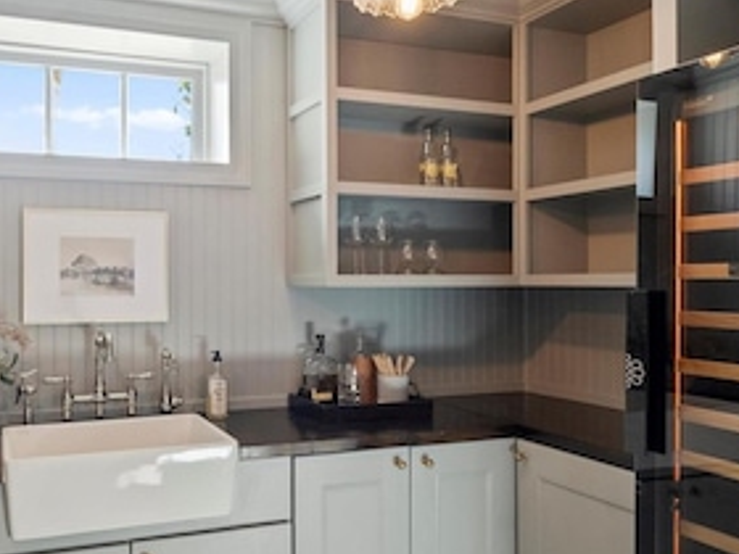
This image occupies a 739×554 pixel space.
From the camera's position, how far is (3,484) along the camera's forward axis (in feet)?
4.95

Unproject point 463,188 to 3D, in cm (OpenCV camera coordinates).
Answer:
(30, -32, 255)

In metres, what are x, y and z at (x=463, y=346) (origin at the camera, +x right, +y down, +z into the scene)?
(0.34, 0.29, 2.88)

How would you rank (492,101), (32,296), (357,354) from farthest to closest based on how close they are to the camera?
(492,101) → (357,354) → (32,296)

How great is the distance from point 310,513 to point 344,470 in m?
0.16

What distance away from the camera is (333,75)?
7.48 feet

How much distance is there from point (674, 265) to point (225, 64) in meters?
1.62

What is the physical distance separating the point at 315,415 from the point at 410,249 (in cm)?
74

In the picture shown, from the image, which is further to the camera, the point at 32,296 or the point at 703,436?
the point at 32,296

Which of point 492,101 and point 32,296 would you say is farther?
point 492,101

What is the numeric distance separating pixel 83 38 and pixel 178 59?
1.16ft

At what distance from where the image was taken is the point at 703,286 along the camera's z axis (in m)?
1.52

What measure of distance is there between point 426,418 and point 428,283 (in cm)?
45

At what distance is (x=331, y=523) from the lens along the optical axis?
1.98 m

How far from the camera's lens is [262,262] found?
247 centimetres

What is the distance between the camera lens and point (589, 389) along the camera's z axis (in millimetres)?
2749

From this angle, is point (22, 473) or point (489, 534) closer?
point (22, 473)

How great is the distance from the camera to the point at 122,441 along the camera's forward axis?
6.54ft

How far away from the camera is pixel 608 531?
2.00 metres

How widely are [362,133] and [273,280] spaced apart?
26.0 inches

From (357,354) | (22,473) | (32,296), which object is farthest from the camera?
(357,354)

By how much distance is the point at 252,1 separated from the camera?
2.39 meters

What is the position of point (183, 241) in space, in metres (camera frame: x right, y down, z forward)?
(-0.68, -0.13, 2.31)
